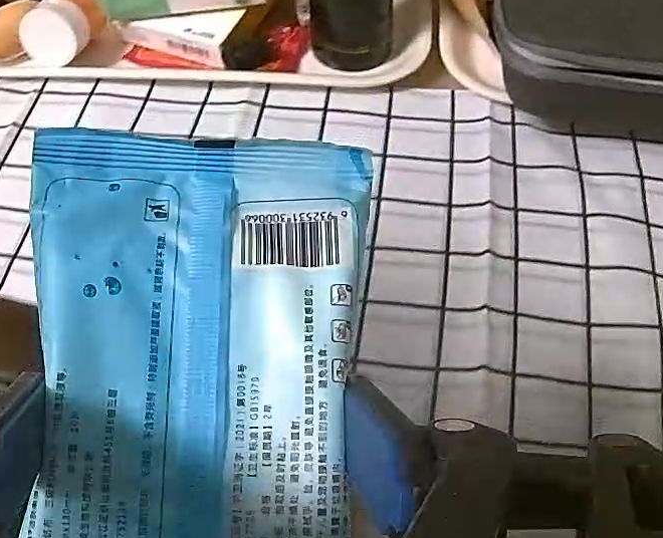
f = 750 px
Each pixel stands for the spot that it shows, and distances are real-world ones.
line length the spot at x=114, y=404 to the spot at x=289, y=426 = 3.2 centimeters
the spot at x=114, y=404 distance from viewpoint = 13.2 centimeters
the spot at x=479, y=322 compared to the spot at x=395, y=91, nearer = the spot at x=479, y=322
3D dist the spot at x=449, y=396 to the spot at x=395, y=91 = 24.8 centimeters
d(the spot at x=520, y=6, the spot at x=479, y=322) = 22.4 centimeters
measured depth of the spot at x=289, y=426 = 13.5 centimeters
